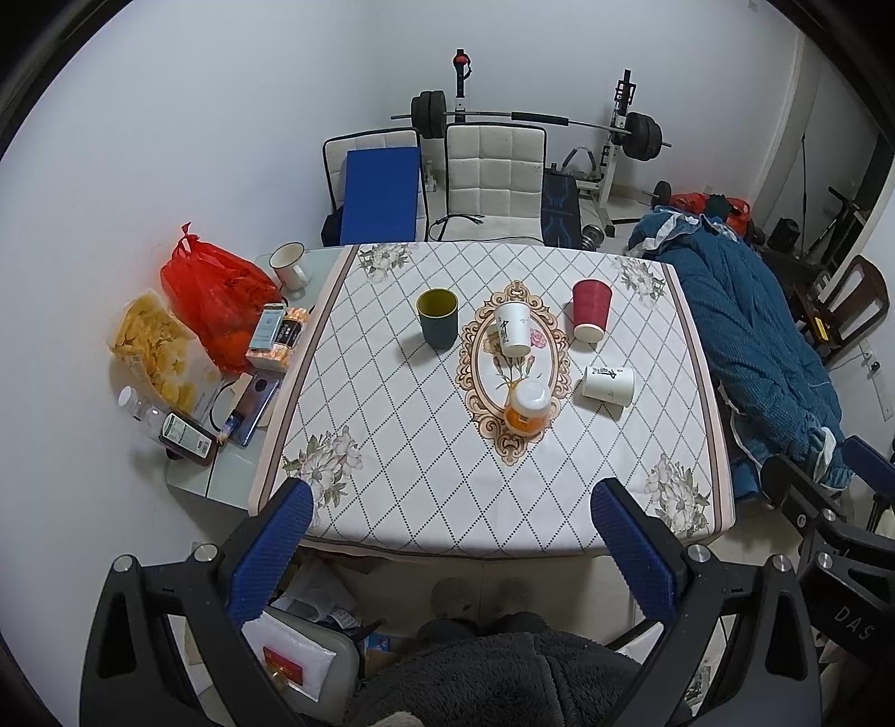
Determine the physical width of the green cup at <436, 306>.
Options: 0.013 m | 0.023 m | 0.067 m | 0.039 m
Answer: 0.067 m
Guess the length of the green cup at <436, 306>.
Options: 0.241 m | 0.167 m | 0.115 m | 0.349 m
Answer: 0.115 m
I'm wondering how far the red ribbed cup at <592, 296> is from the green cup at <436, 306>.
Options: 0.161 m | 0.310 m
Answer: 0.310 m
